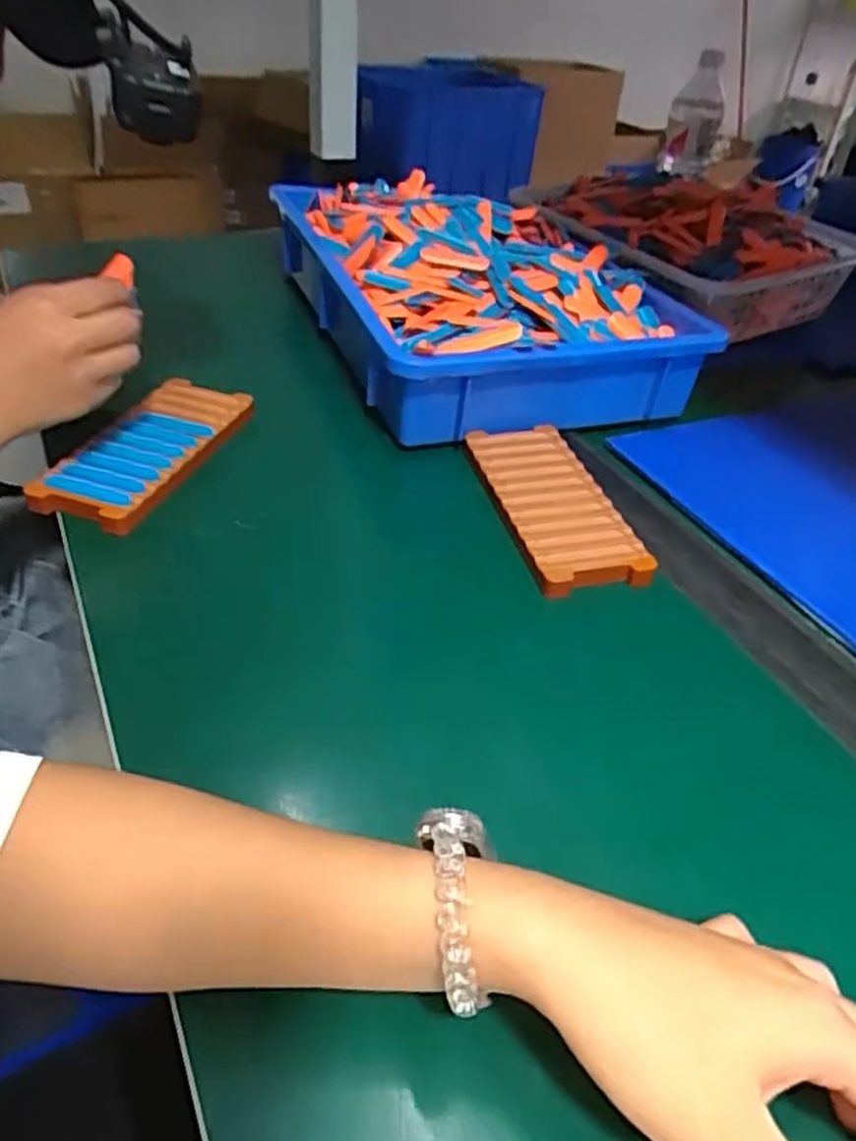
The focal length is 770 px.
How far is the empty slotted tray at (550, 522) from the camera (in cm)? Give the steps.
Opposite edges: (467, 437), (651, 581)
Physical size ≈ 16.2 cm
Apparent size = √((651 − 467)² + (581 − 437)²) = 234 px
Distance from the camera = focal length × physical size ÷ apparent size = 770 × 16.2 ÷ 234 = 53.3 cm
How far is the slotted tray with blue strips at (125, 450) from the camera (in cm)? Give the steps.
Opposite edges: (26, 502), (253, 398)
Physical size ≈ 17.8 cm
Apparent size = √((253 − 26)² + (502 − 398)²) = 250 px
Distance from the camera = focal length × physical size ÷ apparent size = 770 × 17.8 ÷ 250 = 54.8 cm
